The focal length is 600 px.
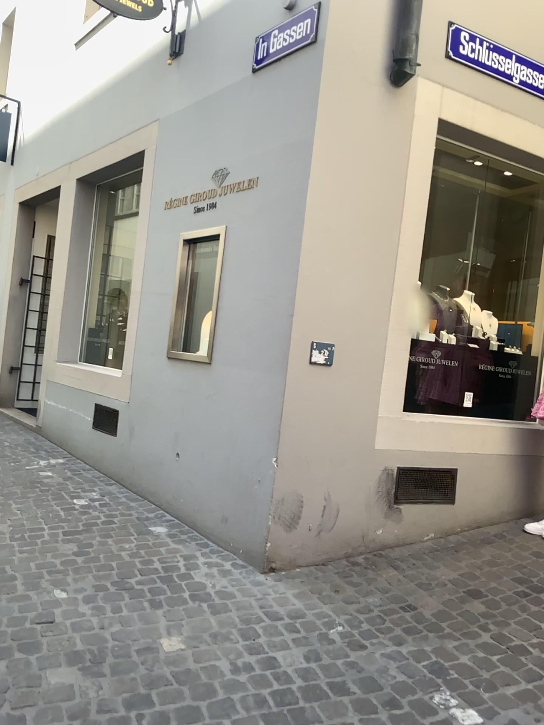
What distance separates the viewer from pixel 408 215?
3412 mm

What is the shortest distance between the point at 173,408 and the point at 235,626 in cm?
169

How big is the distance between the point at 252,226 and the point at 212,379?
0.93m

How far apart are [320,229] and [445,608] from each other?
1.95 meters

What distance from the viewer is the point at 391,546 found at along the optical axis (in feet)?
11.4

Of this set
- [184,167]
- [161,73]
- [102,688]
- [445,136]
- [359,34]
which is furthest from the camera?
[161,73]

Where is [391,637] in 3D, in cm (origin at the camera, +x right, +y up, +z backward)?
(50, -118, -256)

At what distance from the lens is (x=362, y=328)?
329 cm

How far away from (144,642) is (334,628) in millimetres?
807

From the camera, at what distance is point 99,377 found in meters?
4.97

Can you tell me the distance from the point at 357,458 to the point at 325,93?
76.3 inches

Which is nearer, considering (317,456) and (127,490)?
(317,456)

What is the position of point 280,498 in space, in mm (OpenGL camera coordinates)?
(38, -719, -3135)

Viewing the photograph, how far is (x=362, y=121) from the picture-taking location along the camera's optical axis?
322 cm

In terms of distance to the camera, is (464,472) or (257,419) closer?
(257,419)

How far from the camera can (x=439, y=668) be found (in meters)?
2.35

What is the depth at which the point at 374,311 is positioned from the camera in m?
3.32

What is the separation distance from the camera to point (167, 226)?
4242 mm

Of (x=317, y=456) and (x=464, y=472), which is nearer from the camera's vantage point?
(x=317, y=456)

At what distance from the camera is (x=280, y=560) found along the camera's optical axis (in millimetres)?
3152

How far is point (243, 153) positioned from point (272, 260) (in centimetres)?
77

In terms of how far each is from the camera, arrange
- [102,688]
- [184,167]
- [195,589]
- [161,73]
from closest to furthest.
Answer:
[102,688]
[195,589]
[184,167]
[161,73]

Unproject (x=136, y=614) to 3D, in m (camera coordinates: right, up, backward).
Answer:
(-0.58, -1.07, -2.54)
